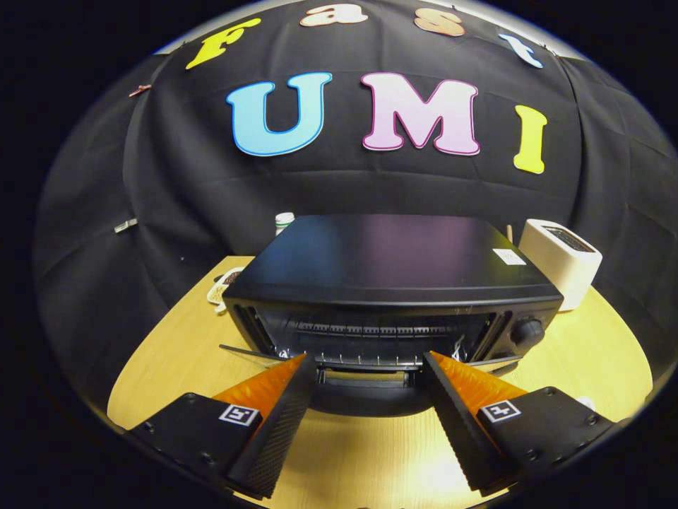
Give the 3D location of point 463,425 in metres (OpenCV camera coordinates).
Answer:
(0.046, 0.077, 0.056)

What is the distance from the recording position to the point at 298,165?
622mm

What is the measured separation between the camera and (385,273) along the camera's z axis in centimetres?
20.6

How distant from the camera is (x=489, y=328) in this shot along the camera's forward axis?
0.594 ft

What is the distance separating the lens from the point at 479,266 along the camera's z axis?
0.200 metres

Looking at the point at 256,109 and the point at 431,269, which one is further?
the point at 256,109

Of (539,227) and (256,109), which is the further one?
(256,109)

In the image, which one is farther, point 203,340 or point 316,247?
point 203,340

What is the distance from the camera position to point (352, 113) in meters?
0.539

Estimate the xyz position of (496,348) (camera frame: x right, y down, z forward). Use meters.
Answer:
(0.166, 0.116, 0.187)

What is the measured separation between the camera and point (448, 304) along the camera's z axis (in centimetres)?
16.0

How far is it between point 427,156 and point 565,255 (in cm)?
48.5

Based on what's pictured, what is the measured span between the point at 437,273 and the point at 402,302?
2.16 inches

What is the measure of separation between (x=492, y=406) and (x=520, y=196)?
0.849m

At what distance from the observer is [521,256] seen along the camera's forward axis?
0.210m

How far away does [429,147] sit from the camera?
1.878 feet

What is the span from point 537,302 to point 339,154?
0.620m
